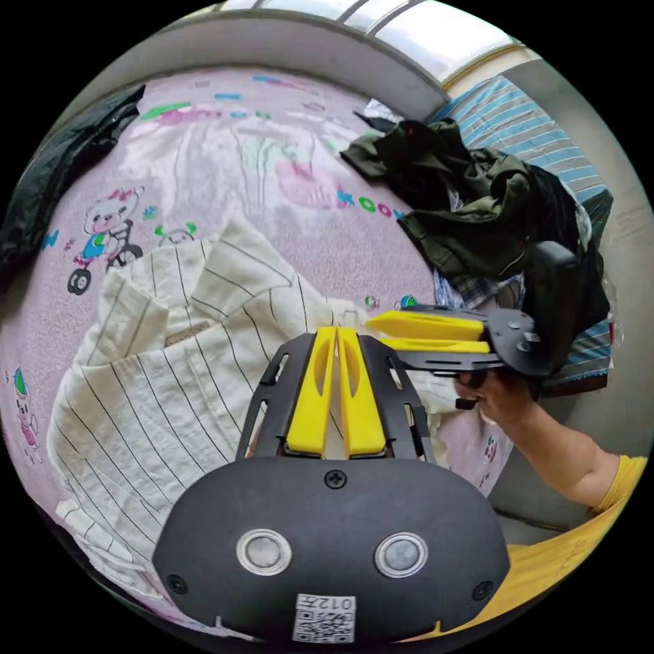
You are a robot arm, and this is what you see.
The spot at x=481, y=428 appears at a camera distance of 35.5 centimetres.
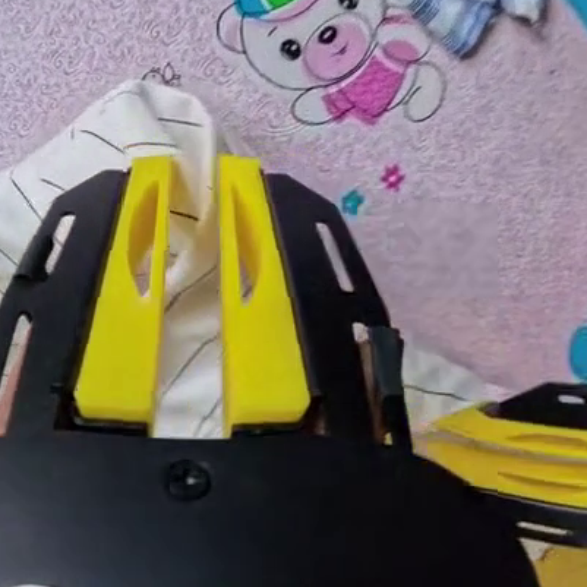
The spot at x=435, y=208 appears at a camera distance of 23.9 centimetres.
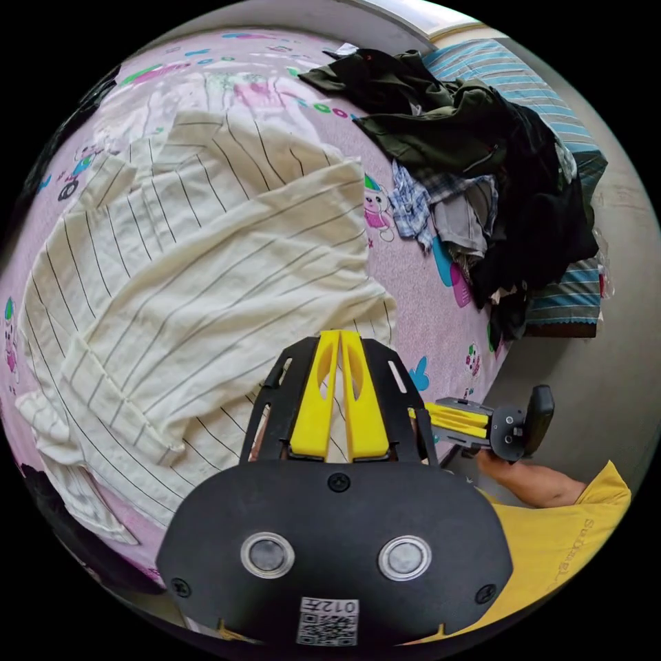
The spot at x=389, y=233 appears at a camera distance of 28.1 centimetres.
